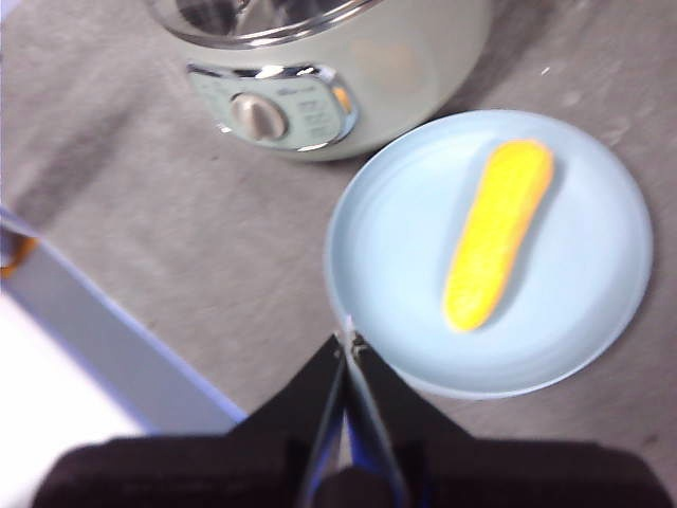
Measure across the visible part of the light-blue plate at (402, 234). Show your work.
Real size ≈ 19.8 cm
Edges: (379, 154), (604, 350)
Size in pixels = √((604 − 379)² + (350 − 154)²) = 298 px
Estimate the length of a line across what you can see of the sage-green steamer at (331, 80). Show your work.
Real size ≈ 19.7 cm
Edges: (189, 80), (462, 80)
Size in pixels = 462 − 189 = 273 px
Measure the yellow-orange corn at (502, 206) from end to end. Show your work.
Real size ≈ 13.4 cm
Edges: (450, 328), (532, 140)
Size in pixels = √((532 − 450)² + (328 − 140)²) = 205 px
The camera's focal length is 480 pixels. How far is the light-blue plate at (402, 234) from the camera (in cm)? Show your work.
Depth = focal length × real size ÷ size in pixels = 480 × 19.8 ÷ 298 = 31.9 cm
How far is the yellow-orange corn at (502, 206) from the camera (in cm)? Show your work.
Depth = focal length × real size ÷ size in pixels = 480 × 13.4 ÷ 205 = 31.4 cm
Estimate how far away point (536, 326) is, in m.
0.297
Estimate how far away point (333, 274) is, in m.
0.331
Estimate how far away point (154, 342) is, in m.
0.374
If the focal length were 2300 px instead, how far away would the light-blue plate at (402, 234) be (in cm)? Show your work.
Depth = focal length × real size ÷ size in pixels = 2300 × 19.8 ÷ 298 = 152.8 cm
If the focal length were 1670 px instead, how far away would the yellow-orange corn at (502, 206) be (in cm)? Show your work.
Depth = focal length × real size ÷ size in pixels = 1670 × 13.4 ÷ 205 = 109.2 cm
